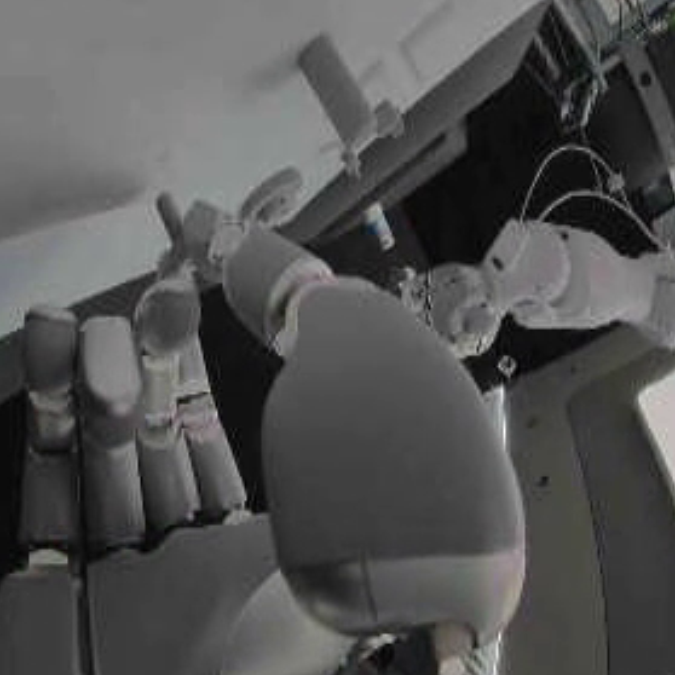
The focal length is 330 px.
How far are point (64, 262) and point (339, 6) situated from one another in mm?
167

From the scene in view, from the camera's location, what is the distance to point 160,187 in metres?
0.141

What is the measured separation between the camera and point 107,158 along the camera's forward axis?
3.68 inches

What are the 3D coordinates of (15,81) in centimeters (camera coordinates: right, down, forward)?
(-7.4, -5.2, 4.2)

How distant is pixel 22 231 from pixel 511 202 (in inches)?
131.90

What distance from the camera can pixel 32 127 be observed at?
55 mm

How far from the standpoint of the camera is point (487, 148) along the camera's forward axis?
276.9 cm

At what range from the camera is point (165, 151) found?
0.394ft

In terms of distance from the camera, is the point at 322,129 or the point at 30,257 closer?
the point at 30,257

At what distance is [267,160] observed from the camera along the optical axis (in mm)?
213

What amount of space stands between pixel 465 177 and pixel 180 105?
3346 millimetres

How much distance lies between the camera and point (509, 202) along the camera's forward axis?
278.6cm

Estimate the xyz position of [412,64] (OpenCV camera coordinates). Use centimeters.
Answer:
(6.5, -16.2, 21.3)

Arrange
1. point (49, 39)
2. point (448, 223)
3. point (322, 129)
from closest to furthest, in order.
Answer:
point (49, 39) → point (322, 129) → point (448, 223)

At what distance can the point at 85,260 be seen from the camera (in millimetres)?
133

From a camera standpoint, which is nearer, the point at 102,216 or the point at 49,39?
the point at 49,39

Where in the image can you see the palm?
(163, 577)
